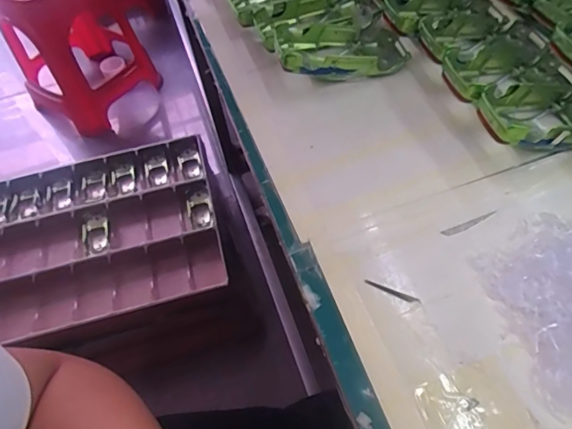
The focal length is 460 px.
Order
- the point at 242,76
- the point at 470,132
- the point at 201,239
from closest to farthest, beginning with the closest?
the point at 470,132, the point at 242,76, the point at 201,239

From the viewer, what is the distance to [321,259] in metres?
0.351

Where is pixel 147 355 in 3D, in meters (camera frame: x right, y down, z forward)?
(-0.312, 0.318, 1.045)

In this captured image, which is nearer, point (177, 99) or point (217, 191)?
point (217, 191)

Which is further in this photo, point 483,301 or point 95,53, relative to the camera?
point 95,53

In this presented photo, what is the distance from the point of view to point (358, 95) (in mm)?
445

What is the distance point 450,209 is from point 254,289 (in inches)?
30.24

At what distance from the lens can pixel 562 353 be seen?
0.280 metres

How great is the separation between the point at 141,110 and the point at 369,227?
142.5 centimetres

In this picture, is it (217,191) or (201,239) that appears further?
(217,191)

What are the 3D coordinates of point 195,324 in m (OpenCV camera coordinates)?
(-0.197, 0.241, 1.010)

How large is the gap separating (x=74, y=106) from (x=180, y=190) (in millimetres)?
683

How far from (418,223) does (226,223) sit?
0.843 m

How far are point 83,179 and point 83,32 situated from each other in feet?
2.427

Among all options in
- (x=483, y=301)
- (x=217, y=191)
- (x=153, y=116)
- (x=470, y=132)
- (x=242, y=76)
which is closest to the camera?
(x=483, y=301)

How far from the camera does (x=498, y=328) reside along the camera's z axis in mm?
306

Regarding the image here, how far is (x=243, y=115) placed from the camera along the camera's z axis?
44.1cm

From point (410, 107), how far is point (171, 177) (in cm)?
83.0

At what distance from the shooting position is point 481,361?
29.4 cm

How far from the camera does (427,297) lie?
0.323 meters

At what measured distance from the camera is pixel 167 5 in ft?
6.325

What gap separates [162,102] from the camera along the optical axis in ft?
5.452

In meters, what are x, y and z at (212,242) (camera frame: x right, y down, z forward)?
(-0.162, 0.063, 1.024)
